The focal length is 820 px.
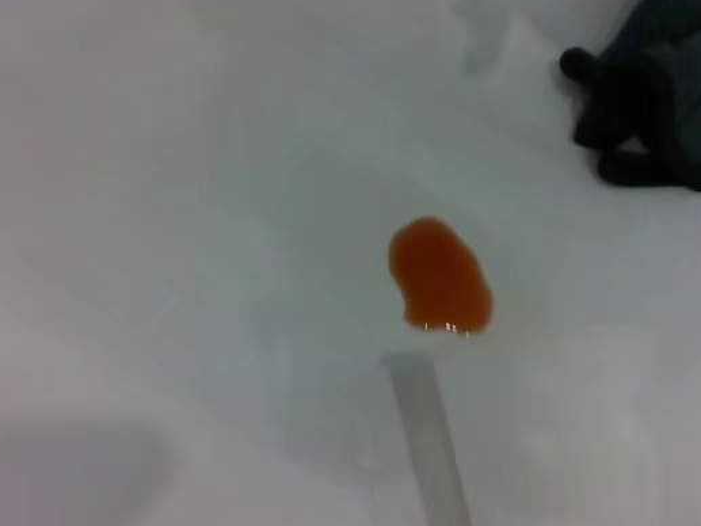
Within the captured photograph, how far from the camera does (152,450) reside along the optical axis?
27.3 centimetres

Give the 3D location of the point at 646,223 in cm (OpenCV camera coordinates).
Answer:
(12.3, -1.7, 34.6)

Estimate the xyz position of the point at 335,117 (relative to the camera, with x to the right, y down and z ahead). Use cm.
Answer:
(-0.6, -5.9, 33.4)

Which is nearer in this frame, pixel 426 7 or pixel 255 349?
pixel 255 349

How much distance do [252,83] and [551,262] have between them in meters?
0.139

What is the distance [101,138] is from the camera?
31.0 cm

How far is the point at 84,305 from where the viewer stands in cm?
28.6

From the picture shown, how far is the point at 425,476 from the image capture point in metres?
0.288

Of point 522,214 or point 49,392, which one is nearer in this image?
point 49,392

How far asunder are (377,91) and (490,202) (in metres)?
0.066

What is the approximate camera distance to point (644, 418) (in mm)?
313

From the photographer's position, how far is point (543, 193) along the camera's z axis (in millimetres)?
341

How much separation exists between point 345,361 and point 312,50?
132 mm

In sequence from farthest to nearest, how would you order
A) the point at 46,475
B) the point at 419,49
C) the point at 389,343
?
the point at 419,49 → the point at 389,343 → the point at 46,475

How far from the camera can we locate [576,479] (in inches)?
11.75

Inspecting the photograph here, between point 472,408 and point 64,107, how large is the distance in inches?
7.38

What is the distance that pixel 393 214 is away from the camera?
0.323 m

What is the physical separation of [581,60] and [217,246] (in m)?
0.173

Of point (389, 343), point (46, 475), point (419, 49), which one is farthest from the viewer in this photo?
point (419, 49)

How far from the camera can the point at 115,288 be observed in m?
0.290

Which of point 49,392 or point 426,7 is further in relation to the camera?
point 426,7

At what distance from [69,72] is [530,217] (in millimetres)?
188

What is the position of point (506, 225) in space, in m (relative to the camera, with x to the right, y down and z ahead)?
(0.063, -0.015, 0.332)
